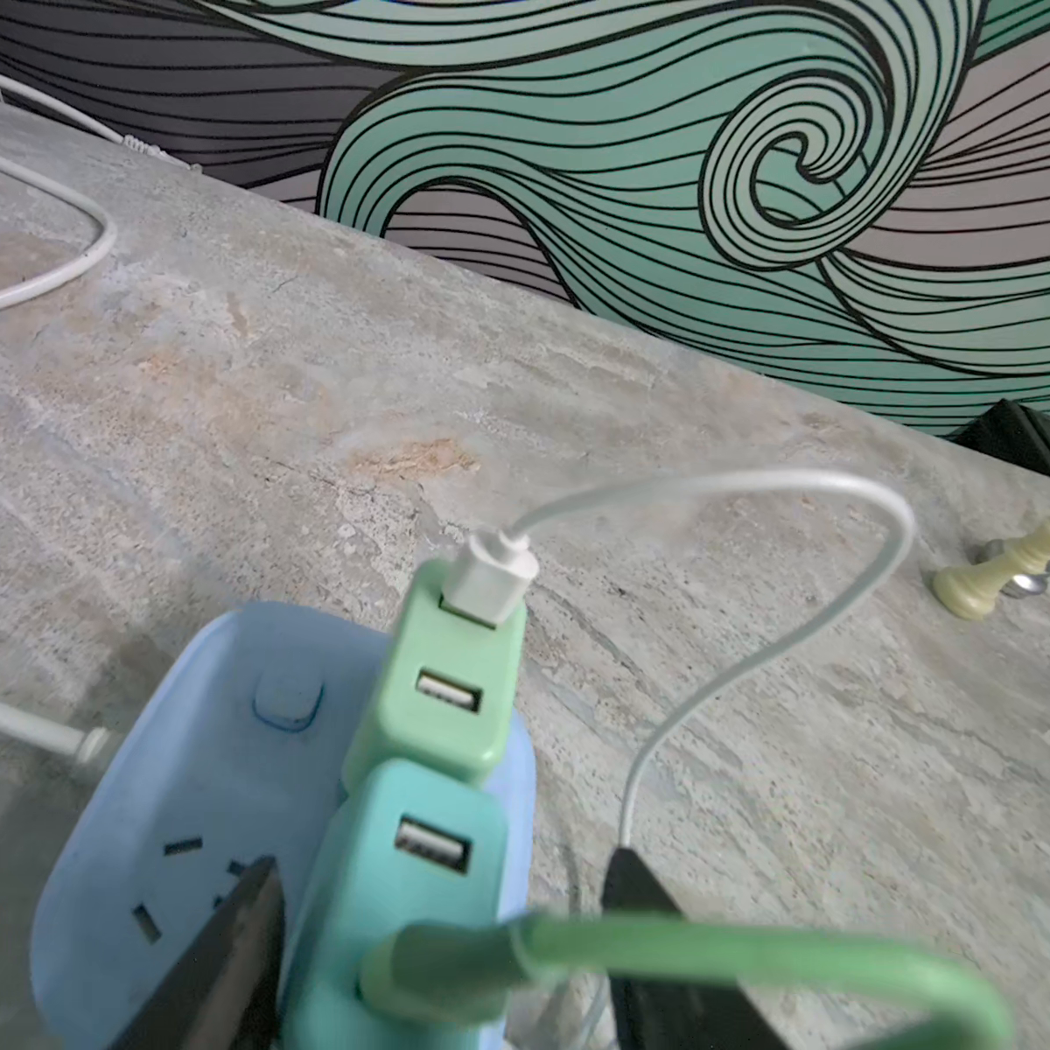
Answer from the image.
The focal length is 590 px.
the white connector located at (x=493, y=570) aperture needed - 1.5 cm
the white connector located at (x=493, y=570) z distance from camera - 11.2 cm
